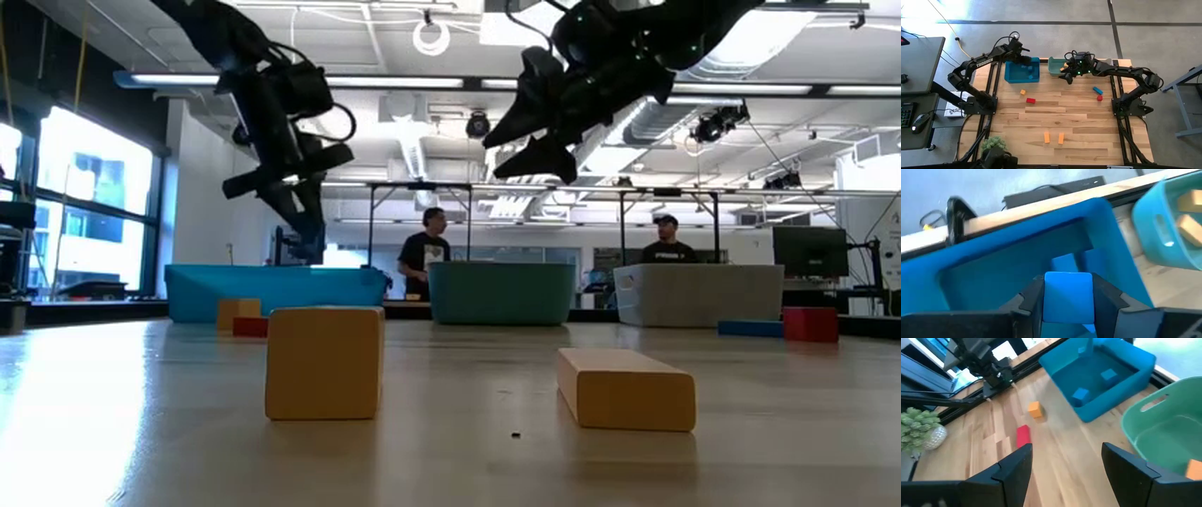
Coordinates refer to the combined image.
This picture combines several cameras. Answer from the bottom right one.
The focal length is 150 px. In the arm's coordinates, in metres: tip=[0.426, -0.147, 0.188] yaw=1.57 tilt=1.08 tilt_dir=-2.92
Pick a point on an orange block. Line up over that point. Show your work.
Orange block: pixel (1194, 467)
Where the gripper would land: (1106, 502)
Error right in the image ~ 0.130 m
Error up in the image ~ 0.032 m
Image right, in the arm's axes = (cos(yaw), sin(yaw)) = (cos(1.57), sin(1.57)) = (0.001, 1.000)
Image up, in the arm's axes = (-sin(yaw), cos(yaw)) = (-1.000, 0.001)
Move = error right * image right + error up * image up = 0.130 * (0.001, 1.000) + 0.032 * (-1.000, 0.001) = (-0.032, 0.130) m
Target = tip + move = (0.426, -0.147) + (-0.032, 0.130) = (0.394, -0.017) m
Distance to move = sqrt((-0.032)**2 + 0.130**2) = 0.134 m
Lined up already (within 0.02 m)? 0.134 >= 0.02, so no
